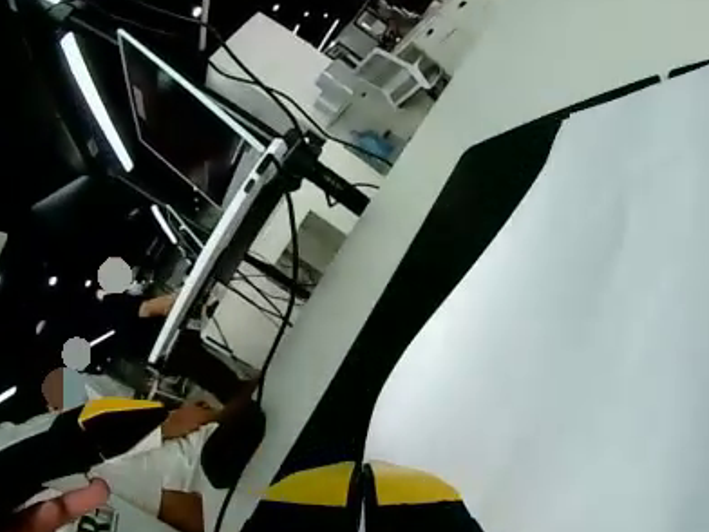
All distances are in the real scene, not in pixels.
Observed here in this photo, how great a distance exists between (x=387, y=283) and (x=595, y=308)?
0.17 meters

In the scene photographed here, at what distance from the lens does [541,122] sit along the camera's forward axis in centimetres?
22.4

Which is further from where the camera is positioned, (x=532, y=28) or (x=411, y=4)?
(x=411, y=4)

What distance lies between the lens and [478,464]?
0.371ft

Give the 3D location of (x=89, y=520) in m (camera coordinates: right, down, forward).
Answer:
(-0.427, 0.391, 0.394)

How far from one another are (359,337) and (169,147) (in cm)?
48.5

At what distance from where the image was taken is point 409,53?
9.155 ft

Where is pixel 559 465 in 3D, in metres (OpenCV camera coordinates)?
(0.059, 0.056, 0.087)

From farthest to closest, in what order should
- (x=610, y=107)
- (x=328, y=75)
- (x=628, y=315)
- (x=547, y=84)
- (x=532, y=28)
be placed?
1. (x=328, y=75)
2. (x=532, y=28)
3. (x=547, y=84)
4. (x=610, y=107)
5. (x=628, y=315)

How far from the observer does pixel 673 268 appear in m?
0.09

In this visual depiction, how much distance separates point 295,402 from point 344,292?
0.11m

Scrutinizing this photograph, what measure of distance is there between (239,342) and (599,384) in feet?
5.89

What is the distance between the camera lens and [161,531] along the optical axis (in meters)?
0.48

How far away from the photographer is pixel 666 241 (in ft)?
0.32

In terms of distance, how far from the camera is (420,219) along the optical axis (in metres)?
0.30

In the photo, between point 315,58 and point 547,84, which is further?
point 315,58

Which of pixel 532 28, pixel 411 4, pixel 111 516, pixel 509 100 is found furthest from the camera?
pixel 411 4

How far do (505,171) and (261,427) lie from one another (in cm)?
28.4

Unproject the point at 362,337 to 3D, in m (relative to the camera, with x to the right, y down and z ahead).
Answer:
(0.006, 0.049, 0.258)

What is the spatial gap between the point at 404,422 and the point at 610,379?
98 mm

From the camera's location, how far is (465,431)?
128mm

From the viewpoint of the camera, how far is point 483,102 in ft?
1.15

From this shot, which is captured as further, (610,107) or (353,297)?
(353,297)
